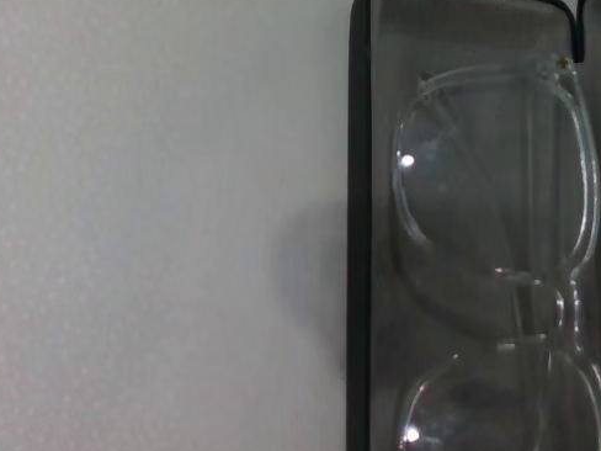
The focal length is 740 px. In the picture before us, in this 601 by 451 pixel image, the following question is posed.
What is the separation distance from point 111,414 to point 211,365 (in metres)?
0.027

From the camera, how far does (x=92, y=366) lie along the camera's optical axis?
19.4 centimetres

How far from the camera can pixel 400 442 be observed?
0.206 meters

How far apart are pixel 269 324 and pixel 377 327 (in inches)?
1.21

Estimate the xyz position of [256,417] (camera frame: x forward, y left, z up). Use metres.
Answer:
(0.203, 0.012, -0.052)

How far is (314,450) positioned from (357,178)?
0.078m

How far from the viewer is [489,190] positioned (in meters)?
0.226

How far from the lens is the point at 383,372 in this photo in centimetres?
20.9

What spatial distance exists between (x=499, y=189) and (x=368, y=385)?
0.073 metres

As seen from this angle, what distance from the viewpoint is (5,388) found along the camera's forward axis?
18.8 centimetres

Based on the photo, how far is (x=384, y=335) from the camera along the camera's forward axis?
0.211m

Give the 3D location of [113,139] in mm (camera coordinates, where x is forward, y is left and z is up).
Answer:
(205, 50, 23)

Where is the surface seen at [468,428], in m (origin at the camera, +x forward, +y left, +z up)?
(0.212, -0.048, -0.058)

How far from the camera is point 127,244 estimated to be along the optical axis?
202 millimetres

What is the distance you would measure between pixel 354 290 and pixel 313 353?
0.021 meters

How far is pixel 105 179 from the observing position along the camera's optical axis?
203 millimetres

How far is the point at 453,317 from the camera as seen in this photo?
0.218m

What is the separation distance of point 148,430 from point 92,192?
64 mm
